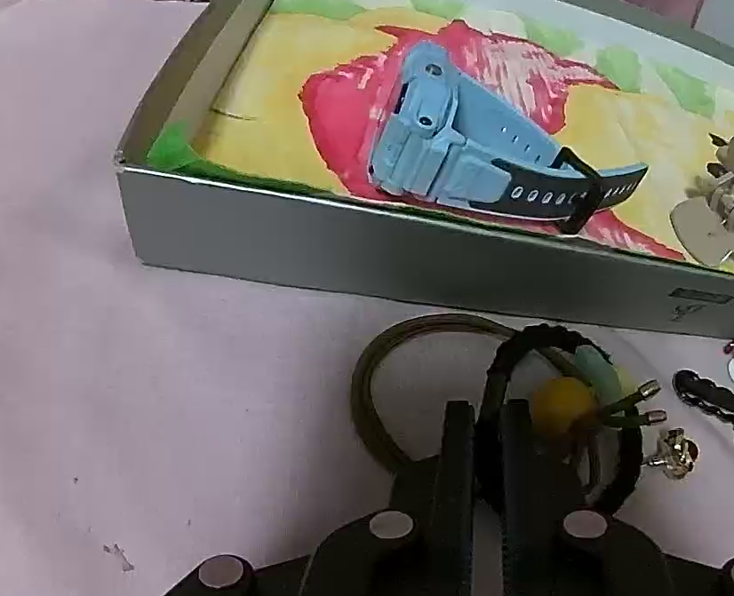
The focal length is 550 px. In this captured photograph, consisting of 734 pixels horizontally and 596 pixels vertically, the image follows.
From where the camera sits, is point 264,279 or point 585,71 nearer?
point 264,279

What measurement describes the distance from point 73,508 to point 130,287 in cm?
6.2

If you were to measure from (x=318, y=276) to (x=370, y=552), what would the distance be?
87 millimetres

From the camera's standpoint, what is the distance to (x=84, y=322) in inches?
5.24

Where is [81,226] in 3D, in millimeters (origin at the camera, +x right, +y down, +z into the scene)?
(-90, -21, 152)

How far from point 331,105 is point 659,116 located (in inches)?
7.17

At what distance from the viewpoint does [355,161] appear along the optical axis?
0.187 meters

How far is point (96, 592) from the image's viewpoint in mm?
94

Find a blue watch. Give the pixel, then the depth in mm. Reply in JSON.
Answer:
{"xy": [442, 130], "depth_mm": 149}

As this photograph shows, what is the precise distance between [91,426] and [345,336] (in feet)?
0.232

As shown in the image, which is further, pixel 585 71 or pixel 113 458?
pixel 585 71

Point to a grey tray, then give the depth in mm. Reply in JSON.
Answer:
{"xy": [442, 272], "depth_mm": 140}

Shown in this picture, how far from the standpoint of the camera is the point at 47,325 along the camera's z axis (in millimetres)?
130

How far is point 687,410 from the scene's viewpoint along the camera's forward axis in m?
0.145

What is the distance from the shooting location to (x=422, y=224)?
12.6cm

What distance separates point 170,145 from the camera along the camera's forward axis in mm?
123

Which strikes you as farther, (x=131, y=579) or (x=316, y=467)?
(x=316, y=467)

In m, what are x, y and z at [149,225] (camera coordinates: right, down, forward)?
(-0.057, -0.018, 0.134)

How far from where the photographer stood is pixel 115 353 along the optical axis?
130 millimetres
